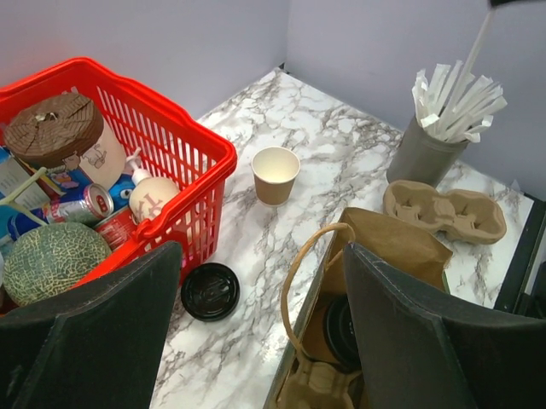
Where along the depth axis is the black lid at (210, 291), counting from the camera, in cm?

52.5 centimetres.

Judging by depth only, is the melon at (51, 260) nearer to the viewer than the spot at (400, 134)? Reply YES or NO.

YES.

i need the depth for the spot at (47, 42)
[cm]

46.1 centimetres.

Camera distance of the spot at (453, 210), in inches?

23.7 inches.

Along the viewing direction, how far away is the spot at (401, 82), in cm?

78.3 centimetres.

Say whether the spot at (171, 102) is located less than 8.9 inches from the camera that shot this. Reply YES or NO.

NO.

